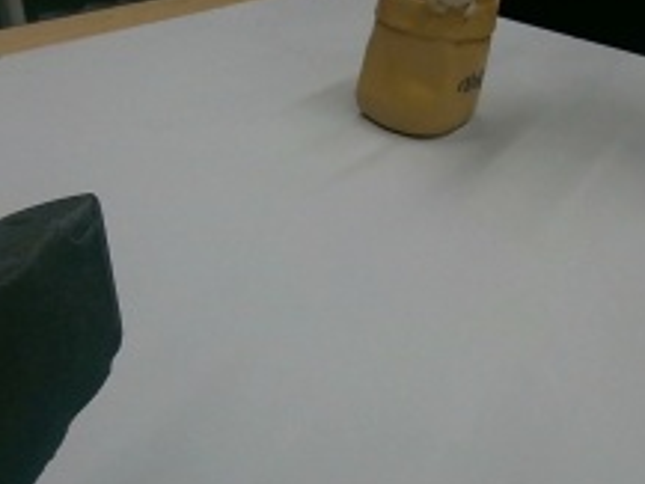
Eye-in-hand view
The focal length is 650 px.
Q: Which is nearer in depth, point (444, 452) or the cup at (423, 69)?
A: point (444, 452)
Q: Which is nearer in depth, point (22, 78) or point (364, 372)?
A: point (364, 372)
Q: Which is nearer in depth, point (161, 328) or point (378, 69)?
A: point (161, 328)
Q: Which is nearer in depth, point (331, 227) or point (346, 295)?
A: point (346, 295)
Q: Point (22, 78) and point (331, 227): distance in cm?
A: 23.3
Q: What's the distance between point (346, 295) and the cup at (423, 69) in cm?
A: 16.4
